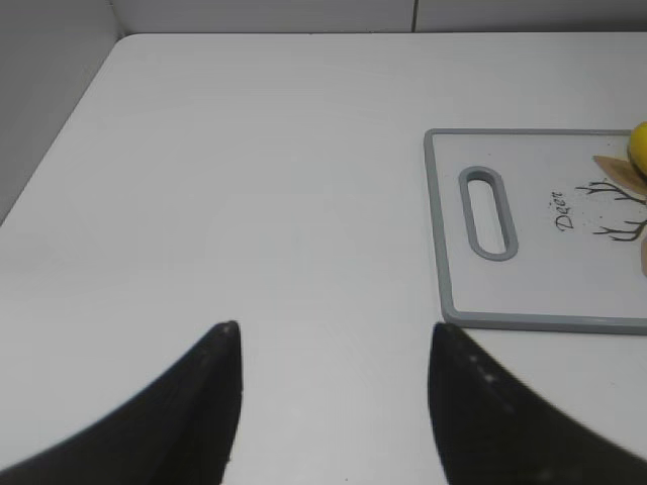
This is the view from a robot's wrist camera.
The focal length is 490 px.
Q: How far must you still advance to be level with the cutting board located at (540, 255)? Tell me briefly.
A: Looks like 27.5 centimetres.
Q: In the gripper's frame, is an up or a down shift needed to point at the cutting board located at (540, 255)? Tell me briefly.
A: You'd move down.
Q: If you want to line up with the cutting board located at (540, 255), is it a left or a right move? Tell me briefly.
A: Hmm, right.
